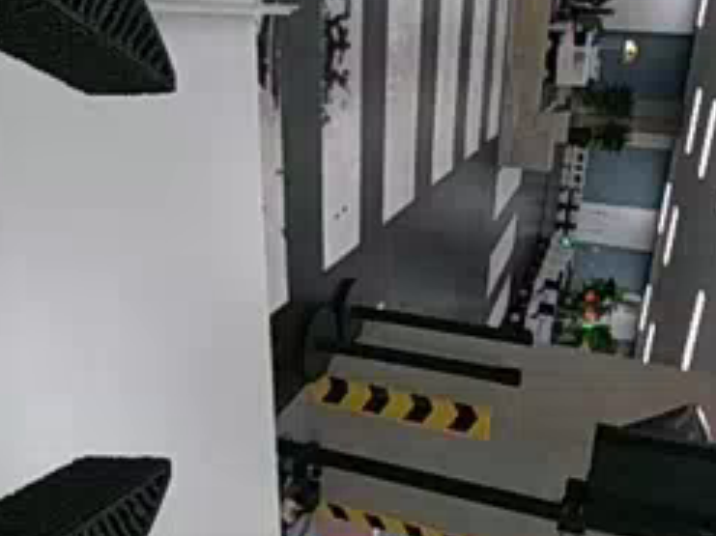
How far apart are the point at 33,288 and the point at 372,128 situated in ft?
8.92

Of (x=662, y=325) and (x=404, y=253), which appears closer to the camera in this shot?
(x=404, y=253)

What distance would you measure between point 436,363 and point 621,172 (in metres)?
13.58

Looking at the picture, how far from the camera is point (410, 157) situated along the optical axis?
365.6 cm

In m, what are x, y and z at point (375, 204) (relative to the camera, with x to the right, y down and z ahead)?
(0.097, -0.325, 3.214)

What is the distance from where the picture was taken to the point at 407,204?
12.313ft

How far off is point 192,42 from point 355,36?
2307 millimetres

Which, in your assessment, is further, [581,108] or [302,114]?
[581,108]

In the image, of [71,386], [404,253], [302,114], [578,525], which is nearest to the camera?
[71,386]

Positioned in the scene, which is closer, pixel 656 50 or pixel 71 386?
pixel 71 386

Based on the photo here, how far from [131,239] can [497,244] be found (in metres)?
7.09

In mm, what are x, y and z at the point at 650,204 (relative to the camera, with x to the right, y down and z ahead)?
(6919, -1513, 14303)

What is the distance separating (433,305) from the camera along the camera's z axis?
186.24 inches

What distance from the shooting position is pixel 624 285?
14884 mm

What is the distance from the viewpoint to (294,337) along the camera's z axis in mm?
2578

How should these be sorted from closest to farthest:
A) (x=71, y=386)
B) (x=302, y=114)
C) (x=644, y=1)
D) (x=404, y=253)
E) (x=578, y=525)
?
(x=71, y=386) → (x=578, y=525) → (x=302, y=114) → (x=404, y=253) → (x=644, y=1)

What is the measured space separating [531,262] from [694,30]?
662.0cm

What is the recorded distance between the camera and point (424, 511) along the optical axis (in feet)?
9.09

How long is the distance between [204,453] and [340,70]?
2199 millimetres

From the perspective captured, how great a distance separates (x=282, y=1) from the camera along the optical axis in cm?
210.7

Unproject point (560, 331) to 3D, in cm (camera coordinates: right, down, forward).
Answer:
(356.6, 111.6, 1074.5)

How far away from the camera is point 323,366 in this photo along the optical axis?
281.1 cm

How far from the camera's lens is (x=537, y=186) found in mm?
10930
